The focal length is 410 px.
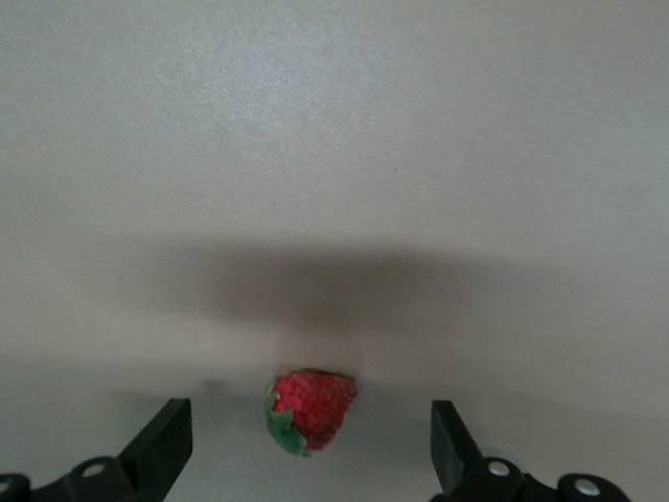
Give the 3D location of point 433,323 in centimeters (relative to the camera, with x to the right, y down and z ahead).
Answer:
(4.0, 2.9, 17.0)

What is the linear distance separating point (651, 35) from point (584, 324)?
116mm

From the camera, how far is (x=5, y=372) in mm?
167

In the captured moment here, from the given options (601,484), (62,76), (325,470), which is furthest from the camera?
(325,470)

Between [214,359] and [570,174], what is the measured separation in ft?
0.537

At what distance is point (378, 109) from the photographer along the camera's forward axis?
154mm

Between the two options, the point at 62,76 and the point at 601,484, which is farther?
the point at 62,76

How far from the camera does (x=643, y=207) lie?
6.49 inches

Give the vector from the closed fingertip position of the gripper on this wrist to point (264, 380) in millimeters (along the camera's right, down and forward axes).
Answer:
(-21, -9, 7)

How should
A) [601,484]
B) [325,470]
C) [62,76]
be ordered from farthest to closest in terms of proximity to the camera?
1. [325,470]
2. [62,76]
3. [601,484]

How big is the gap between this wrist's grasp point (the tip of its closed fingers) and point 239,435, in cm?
3.8

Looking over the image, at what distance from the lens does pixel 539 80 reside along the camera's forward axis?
15.4cm

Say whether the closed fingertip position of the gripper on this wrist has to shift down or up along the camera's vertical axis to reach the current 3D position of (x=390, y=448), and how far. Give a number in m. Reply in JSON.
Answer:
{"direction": "down", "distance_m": 0.023}

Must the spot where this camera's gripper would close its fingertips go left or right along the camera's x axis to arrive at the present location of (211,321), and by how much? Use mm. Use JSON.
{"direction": "left", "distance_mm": 41}

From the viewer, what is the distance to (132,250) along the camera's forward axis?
160 mm

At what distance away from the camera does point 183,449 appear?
14.4 centimetres

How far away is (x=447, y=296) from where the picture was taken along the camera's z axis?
168 mm

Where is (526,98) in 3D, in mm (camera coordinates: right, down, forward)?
(73, -61, 155)

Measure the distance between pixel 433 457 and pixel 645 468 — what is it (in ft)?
0.389

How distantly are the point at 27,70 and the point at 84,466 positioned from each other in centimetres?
13.8

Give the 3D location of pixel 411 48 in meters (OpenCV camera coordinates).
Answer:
(0.028, -0.077, 0.151)

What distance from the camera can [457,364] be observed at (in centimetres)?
17.4

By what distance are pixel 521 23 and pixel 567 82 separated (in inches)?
1.12

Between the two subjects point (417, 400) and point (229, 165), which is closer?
point (229, 165)

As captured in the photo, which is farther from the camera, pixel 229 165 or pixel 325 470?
pixel 325 470

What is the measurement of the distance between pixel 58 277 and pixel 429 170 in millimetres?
154

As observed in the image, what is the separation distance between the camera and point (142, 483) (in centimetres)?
11.3
